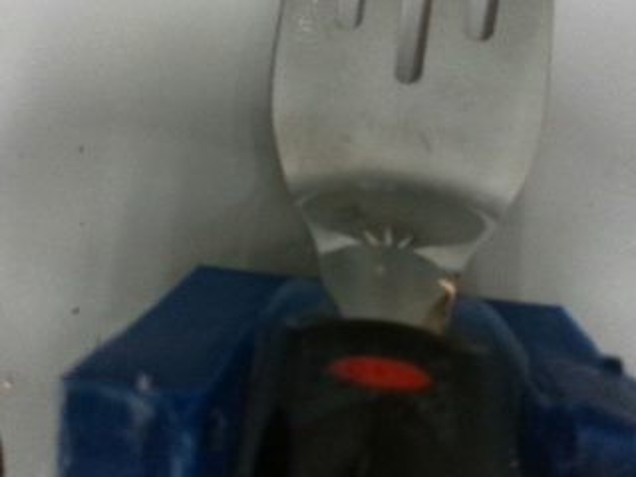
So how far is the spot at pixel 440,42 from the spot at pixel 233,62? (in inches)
Straight line: 1.3 inches.
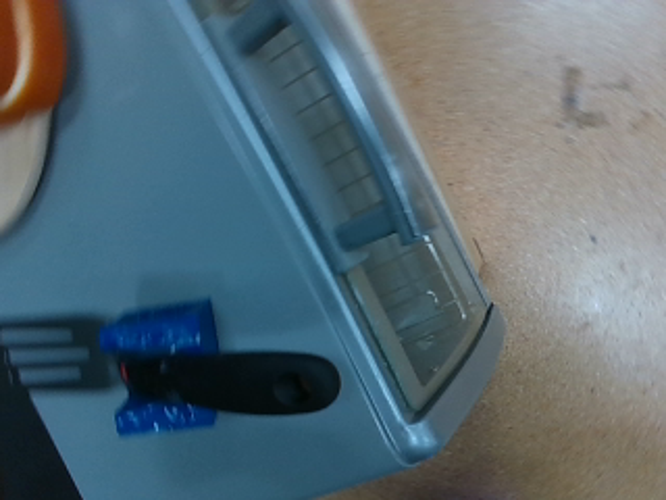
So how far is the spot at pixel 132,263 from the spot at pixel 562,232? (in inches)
Straight line: 13.0 inches.
